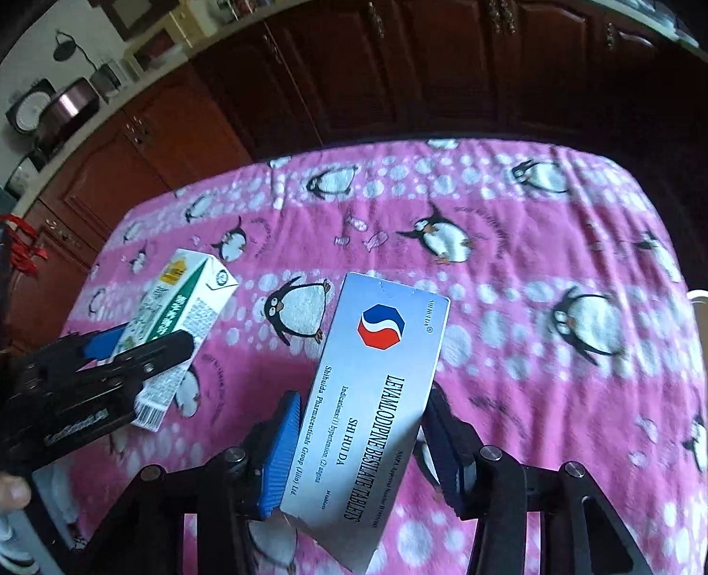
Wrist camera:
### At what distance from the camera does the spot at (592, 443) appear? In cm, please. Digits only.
9.8

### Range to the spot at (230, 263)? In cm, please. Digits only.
25.4

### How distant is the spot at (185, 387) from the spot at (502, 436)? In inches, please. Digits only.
8.7

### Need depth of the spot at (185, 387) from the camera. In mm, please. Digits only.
195

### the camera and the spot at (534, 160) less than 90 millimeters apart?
no

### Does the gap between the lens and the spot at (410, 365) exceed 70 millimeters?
yes

